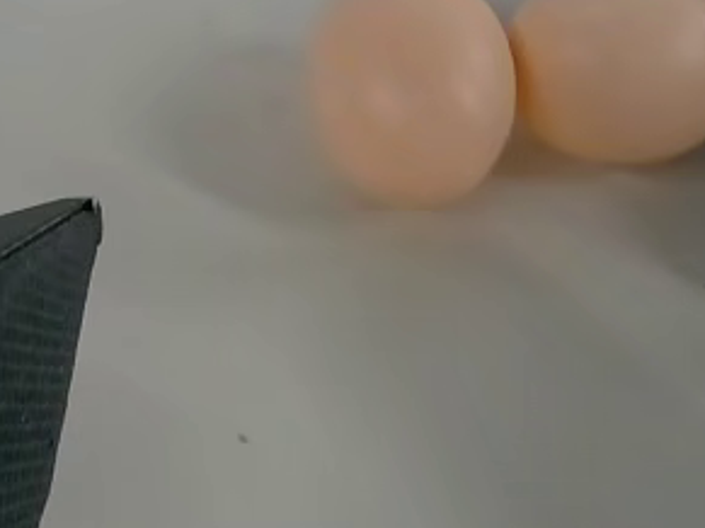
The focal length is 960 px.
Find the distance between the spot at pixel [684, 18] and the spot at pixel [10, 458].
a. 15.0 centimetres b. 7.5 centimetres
a
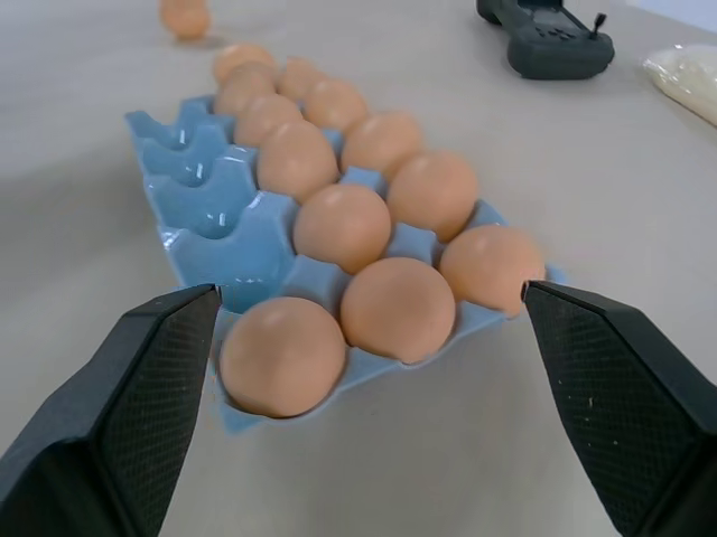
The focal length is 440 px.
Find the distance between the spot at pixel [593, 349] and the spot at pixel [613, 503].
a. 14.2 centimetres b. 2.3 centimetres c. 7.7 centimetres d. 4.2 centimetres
b
